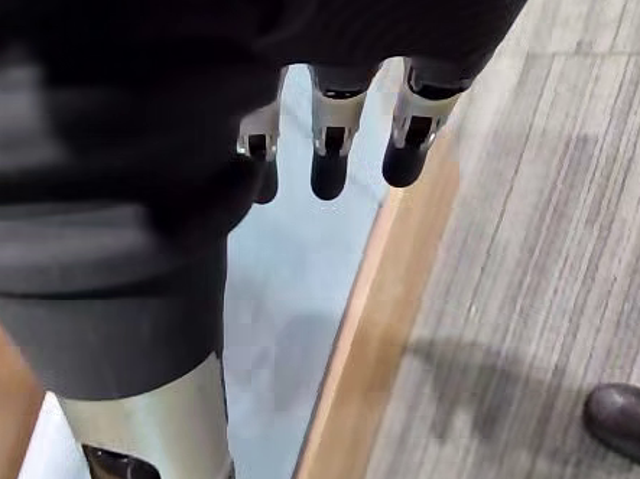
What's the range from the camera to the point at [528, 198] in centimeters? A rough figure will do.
61 cm
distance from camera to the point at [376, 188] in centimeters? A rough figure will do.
46 cm
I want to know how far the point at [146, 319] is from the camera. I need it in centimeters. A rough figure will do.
6 cm
